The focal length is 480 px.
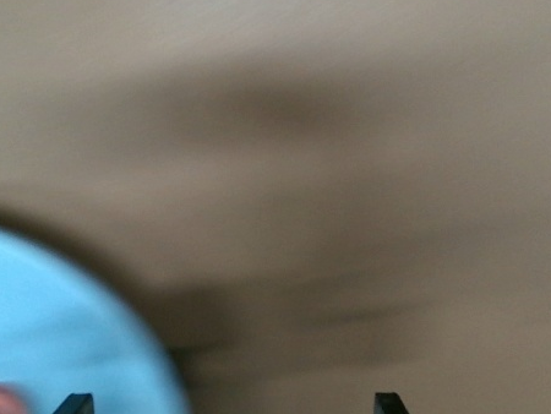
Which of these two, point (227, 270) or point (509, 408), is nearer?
point (227, 270)

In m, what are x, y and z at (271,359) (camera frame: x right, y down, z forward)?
(-0.002, 0.068, 0.210)

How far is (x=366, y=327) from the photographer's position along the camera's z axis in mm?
207

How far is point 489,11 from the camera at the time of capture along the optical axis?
0.172 m

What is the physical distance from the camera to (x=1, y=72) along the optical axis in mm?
173

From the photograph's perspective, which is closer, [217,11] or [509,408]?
[217,11]

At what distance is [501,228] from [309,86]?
0.098 meters

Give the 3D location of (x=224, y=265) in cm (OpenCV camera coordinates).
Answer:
(-2.1, 2.4, 19.7)

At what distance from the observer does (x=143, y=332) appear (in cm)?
20.5

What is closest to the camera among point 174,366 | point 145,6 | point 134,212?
point 145,6

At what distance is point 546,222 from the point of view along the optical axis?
0.195 meters

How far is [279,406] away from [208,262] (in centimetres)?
7.8

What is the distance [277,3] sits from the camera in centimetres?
16.9

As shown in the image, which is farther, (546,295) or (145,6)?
(546,295)

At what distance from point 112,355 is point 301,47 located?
0.145 metres

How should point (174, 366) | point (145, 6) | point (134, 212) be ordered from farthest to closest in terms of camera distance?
point (174, 366), point (134, 212), point (145, 6)

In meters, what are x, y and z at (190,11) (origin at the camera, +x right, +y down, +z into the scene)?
(-0.030, -0.069, 0.169)

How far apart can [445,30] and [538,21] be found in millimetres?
33

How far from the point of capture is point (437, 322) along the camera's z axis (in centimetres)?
20.7

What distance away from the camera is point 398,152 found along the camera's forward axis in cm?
18.6

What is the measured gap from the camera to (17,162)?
182 millimetres

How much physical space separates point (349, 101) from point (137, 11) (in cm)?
8.3

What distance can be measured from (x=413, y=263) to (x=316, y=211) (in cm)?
4.7
